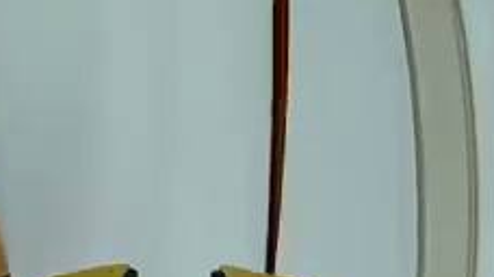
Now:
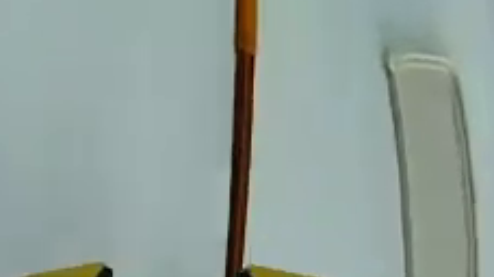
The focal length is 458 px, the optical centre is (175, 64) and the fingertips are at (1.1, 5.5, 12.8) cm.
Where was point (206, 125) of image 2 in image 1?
[250, 17]
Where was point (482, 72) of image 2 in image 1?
out of view
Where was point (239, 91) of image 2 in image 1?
out of view
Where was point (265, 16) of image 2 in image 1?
out of view
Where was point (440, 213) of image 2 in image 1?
[444, 111]
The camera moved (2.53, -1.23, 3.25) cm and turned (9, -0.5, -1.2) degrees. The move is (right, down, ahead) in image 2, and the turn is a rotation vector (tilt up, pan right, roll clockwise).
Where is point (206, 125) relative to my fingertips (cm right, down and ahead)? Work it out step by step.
Match in image 1: (250, 17)
Lens distortion: small
Corrected for the turn = (250, 17) rotated by (-9, 0.5, 1.2) degrees = (254, 91)
Parallax in x = 254 - 206 = 48 px
Pixels from centre = 254 - 175 = 79 px
Depth = (focal length * move right - pixels from centre * move ahead) / parallax = (458 * 2.53 - 79 * 3.25) / 48 = (1158.74 - 256.75) / 48 = 901.99 / 48 = 18.8 cm
Right of the camera = (x - centre x) * depth / focal length = (206 - 175) * 18.8 / 458 = 1.3 cm
Down from the camera = (y - centre y) * depth / focal length = (125 - 64) * 18.8 / 458 = 2.5 cm
From the fingertips = (right, down, depth) - fingertips = (1.3, 2.5, 18.8) - (1.1, 5.5, 12.8) = (0.2, -3.0, 6.0) cm
Between the fingers? no
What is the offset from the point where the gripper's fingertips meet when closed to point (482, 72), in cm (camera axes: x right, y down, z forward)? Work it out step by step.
Match in image 1: out of view, so can't triangulate
Depth by eye: about 24.8 cm
Right of the camera: about 19.8 cm
Down from the camera: about 0.5 cm
From the fingertips = (right, down, depth) - fingertips = (19.8, 0.5, 24.8) - (1.1, 5.5, 12.8) = (18.7, -5.0, 12.0) cm
Between the fingers? no
